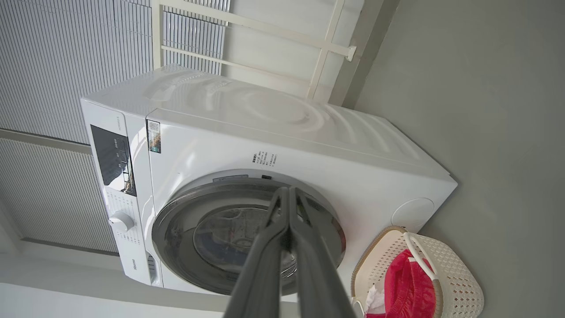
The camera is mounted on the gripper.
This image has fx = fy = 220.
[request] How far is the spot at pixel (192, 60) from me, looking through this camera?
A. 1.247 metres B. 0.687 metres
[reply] A
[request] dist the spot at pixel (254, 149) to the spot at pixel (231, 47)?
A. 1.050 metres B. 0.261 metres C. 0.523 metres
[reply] A
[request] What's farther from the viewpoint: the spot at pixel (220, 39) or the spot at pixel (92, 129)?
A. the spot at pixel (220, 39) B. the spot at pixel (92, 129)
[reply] A
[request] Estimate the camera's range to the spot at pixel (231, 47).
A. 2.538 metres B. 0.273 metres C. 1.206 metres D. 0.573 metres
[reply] C
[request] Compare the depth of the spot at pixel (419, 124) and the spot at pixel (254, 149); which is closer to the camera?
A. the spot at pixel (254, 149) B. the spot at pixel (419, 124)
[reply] A
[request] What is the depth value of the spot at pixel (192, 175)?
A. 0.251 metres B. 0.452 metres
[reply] B
